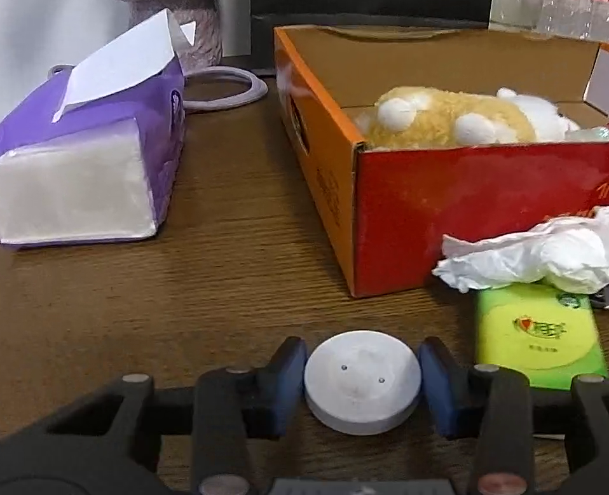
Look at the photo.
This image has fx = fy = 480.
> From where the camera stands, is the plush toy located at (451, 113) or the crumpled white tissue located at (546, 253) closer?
That's the crumpled white tissue.
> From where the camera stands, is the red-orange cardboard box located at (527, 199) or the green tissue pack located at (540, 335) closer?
That's the green tissue pack.
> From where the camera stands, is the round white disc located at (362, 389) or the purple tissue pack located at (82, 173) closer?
That's the round white disc.
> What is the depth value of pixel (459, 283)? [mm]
I'd say 180 millimetres.
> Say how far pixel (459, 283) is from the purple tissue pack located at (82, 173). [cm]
About 17.8 centimetres.
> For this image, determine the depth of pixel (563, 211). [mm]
Estimated at 191 millimetres.
